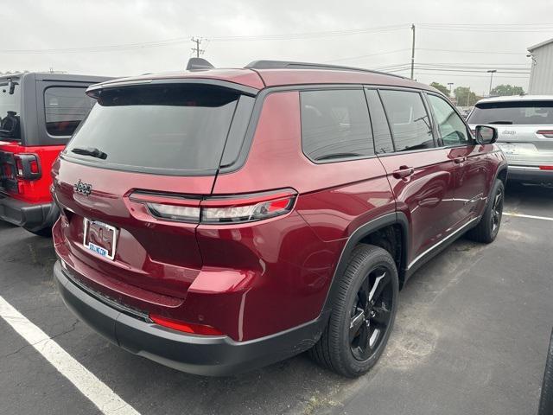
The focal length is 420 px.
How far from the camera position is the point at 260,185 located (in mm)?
1814

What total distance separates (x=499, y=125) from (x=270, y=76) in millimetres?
5901

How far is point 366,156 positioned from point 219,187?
3.65 feet

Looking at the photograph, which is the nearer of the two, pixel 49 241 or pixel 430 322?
pixel 430 322

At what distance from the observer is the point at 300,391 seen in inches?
96.2

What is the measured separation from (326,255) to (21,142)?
3.53 meters

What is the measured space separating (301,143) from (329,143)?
0.88 ft

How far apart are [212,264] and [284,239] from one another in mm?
338

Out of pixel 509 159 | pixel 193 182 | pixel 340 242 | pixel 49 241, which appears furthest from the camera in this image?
pixel 509 159

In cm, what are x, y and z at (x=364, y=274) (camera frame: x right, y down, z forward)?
(51, 39, 239)

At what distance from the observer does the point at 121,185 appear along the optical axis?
1973 mm

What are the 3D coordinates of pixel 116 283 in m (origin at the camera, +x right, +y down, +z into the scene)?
(-0.82, 0.38, 2.11)

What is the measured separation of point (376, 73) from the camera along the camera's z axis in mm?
3008

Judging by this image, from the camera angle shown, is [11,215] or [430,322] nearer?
[430,322]

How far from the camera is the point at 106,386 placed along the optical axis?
2477 millimetres

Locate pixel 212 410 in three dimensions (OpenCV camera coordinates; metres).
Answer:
(-0.36, 1.12, 2.29)

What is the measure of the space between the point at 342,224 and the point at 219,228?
2.38ft

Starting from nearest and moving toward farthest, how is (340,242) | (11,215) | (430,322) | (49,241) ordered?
(340,242) → (430,322) → (11,215) → (49,241)

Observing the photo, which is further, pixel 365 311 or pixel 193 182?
pixel 365 311

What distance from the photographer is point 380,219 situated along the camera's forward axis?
248 cm

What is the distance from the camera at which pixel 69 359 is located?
9.03 feet

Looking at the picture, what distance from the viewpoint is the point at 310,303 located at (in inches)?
81.3

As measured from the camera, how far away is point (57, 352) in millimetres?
2828
